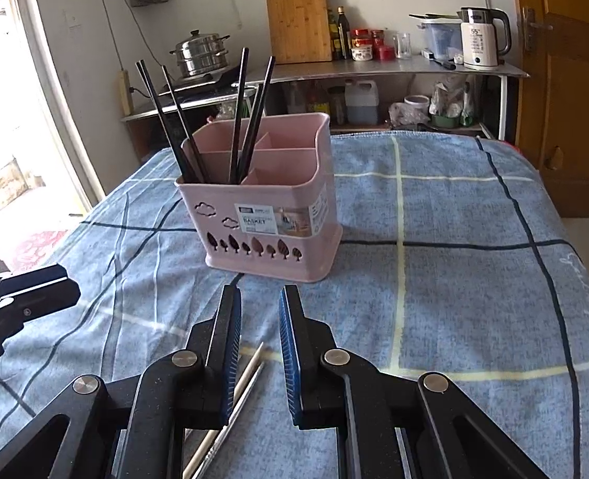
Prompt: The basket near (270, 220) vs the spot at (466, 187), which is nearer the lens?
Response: The basket near (270, 220).

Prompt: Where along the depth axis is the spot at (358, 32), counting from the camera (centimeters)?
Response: 125.3 centimeters.

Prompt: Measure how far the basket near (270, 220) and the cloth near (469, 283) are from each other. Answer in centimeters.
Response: 19.9 centimeters.

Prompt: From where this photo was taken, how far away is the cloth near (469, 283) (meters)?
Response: 0.273 meters.

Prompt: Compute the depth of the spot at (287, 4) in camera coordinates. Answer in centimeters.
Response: 124.8 centimeters.

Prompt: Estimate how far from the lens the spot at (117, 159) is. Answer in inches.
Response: 54.2 inches.

